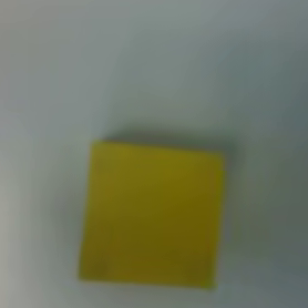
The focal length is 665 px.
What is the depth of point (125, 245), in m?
0.185
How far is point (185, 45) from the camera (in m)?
0.230
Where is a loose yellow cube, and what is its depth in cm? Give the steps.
Position in the image: (153, 213)
Edge pixels: (85, 202), (221, 216)
Apparent size = sqrt((221 - 85)^2 + (216 - 202)^2) = 137 px
Real size: about 3.8 cm
Distance = focal length * real size / apparent size = 665 * 3.8 / 137 = 18.4 cm
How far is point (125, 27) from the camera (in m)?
0.228
